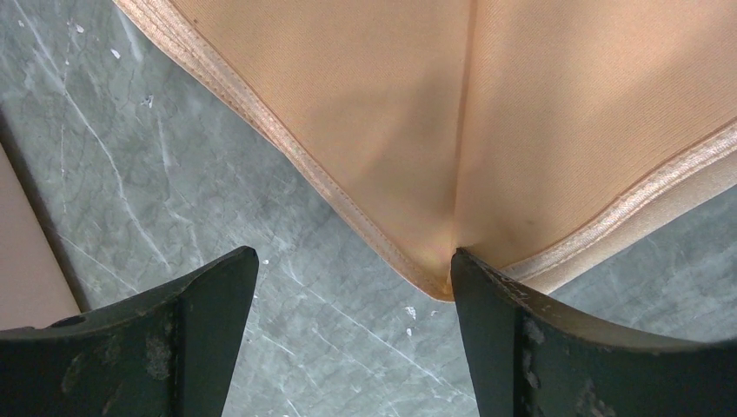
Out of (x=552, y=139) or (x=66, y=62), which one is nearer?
(x=552, y=139)

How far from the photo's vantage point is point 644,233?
4.89 inches

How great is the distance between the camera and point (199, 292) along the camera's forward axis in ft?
0.326

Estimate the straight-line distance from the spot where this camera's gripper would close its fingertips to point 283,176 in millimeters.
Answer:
43

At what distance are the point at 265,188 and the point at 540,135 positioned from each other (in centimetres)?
10.8

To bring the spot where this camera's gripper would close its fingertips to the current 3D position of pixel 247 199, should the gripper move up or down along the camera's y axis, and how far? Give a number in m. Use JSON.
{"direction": "up", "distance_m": 0.022}

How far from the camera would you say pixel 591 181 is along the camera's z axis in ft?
0.399

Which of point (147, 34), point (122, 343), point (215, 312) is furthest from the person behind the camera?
point (147, 34)

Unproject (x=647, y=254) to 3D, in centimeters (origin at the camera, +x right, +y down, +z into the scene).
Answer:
(10.3, 1.6, 13.6)

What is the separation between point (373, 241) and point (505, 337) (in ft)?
0.233

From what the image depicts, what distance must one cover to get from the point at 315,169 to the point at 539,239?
0.279ft

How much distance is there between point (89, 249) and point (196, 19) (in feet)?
0.485

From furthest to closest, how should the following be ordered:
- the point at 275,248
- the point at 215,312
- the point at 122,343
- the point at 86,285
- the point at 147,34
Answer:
the point at 86,285, the point at 275,248, the point at 147,34, the point at 215,312, the point at 122,343

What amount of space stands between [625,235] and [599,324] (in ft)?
0.212

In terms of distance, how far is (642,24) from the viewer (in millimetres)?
103

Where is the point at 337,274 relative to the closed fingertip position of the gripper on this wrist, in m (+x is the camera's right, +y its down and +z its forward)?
(-0.008, 0.012, 0.023)

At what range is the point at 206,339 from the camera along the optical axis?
0.104 m

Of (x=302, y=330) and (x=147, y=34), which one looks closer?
(x=147, y=34)

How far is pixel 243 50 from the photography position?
130 millimetres

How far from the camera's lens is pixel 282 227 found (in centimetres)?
16.7

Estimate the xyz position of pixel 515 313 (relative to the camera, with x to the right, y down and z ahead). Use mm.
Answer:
(34, 23, 85)

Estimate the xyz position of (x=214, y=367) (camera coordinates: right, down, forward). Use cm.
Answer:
(-4.5, 4.6, 10.9)

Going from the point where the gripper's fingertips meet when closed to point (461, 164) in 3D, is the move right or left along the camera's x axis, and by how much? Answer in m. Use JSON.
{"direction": "right", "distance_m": 0.039}

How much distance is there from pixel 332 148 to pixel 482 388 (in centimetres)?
9.3

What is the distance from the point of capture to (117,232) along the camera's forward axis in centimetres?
19.2

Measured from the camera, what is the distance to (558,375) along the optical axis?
0.066 m

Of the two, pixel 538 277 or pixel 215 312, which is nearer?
pixel 215 312
